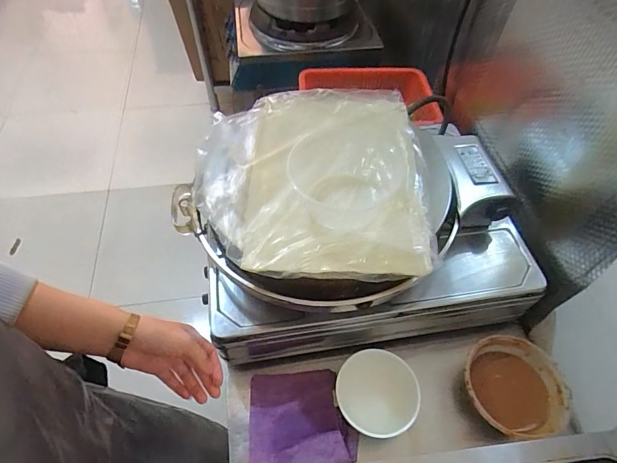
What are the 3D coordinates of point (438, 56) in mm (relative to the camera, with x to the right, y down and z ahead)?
(342, -461, 1019)

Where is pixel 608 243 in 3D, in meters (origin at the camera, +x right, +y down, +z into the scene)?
(0.436, 0.017, 0.566)

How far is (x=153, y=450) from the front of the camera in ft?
1.449

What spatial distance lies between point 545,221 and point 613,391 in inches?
11.71

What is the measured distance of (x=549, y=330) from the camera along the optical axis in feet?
2.263

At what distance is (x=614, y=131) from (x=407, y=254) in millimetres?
337

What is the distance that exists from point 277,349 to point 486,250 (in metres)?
0.421

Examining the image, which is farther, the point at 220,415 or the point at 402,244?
the point at 220,415

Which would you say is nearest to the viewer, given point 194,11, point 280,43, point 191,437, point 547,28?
point 191,437

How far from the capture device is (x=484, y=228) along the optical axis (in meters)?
0.729

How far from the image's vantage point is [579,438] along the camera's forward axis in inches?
21.60

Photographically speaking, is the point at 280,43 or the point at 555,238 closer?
the point at 555,238

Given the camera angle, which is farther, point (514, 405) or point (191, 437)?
point (514, 405)

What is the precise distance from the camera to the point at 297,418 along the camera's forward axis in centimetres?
65.5

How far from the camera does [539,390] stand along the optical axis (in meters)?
0.654

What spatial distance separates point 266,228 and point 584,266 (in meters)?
0.501

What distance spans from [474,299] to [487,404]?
0.573ft

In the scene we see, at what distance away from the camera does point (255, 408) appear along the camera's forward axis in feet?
2.159

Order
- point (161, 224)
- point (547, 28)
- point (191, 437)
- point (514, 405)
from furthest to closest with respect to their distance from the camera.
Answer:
point (161, 224) → point (547, 28) → point (514, 405) → point (191, 437)

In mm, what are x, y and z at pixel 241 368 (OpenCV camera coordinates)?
(-125, 252, 713)

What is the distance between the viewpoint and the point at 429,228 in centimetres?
55.9

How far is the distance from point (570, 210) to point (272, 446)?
618 millimetres

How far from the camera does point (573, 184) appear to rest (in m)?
0.618
